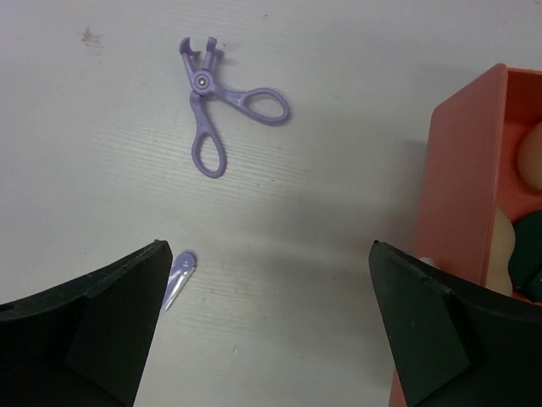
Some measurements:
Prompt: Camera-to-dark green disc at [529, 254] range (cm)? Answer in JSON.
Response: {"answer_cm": 17.5}

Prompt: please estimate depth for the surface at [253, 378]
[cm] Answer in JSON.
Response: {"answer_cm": 26.4}

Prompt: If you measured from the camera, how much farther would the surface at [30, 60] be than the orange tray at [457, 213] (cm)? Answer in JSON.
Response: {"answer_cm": 11.7}

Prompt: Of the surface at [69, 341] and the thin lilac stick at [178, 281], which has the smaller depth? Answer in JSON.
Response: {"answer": "surface at [69, 341]"}

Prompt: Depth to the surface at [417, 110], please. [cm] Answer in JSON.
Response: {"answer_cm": 25.7}

